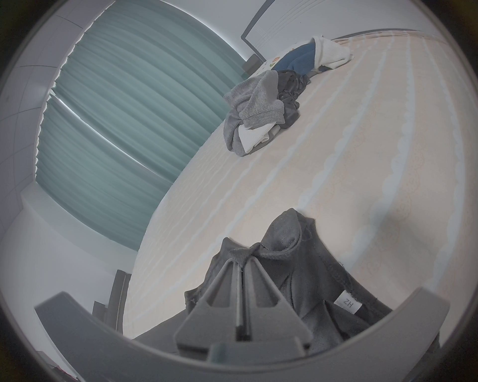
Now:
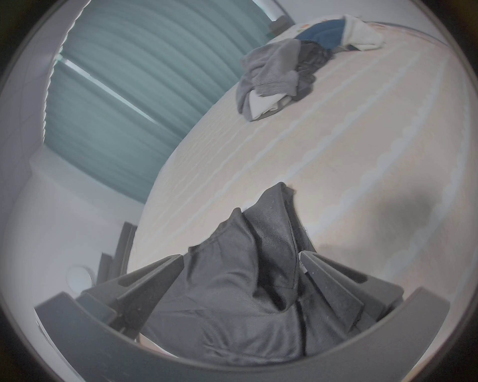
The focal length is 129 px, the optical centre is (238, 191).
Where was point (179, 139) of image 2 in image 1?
[170, 182]
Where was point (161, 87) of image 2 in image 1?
[150, 131]
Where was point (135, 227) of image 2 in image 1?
[129, 275]
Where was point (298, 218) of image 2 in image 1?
[328, 253]
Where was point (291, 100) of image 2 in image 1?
[280, 128]
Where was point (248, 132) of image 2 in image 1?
[242, 167]
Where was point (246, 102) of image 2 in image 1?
[235, 138]
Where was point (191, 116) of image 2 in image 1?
[180, 159]
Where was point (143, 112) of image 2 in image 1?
[133, 156]
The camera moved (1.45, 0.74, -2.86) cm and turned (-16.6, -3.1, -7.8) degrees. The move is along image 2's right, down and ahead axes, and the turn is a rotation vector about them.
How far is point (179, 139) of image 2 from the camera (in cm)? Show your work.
Match in image 1: (170, 182)
Lens distortion: too large to triangulate
Depth ≈ 150.3 cm
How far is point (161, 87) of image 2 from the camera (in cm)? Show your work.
Match in image 1: (150, 131)
Lens distortion: too large to triangulate
Depth ≈ 100.8 cm
